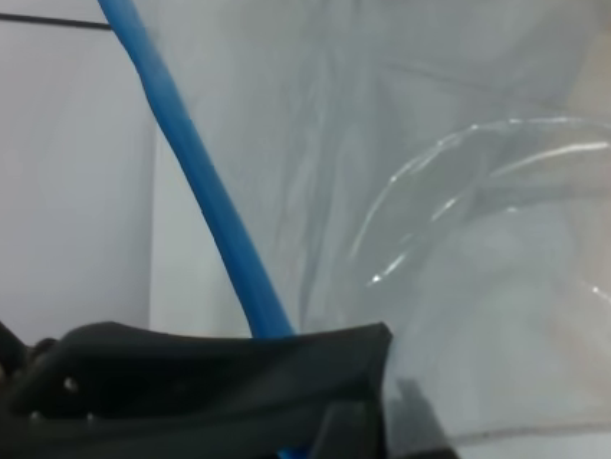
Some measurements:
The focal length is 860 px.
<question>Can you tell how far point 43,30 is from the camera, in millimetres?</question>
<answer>762mm.</answer>
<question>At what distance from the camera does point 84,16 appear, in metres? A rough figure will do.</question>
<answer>0.77m.</answer>
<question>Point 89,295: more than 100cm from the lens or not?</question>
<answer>No.</answer>
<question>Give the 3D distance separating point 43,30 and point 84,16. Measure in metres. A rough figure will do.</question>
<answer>0.04m.</answer>
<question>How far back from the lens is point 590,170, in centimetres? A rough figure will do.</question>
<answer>31cm.</answer>
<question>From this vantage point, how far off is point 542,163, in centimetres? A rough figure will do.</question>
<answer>32cm.</answer>
